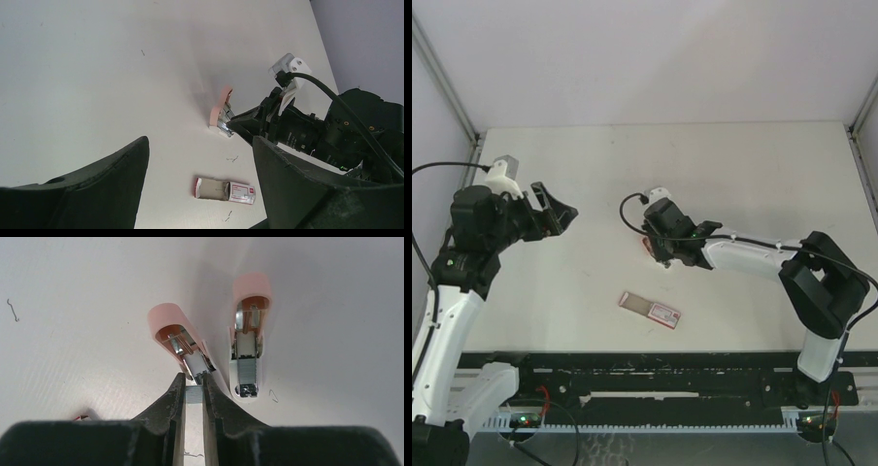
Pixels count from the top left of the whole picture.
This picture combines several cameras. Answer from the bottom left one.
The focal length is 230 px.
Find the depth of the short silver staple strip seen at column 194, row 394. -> That's 7.6 in.
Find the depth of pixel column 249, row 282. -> That's 4.9 in.
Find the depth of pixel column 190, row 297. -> That's 7.6 in.
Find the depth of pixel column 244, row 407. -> That's 8.0 in.
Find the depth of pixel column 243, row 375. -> That's 7.2 in.
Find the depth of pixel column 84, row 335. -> That's 8.0 in.
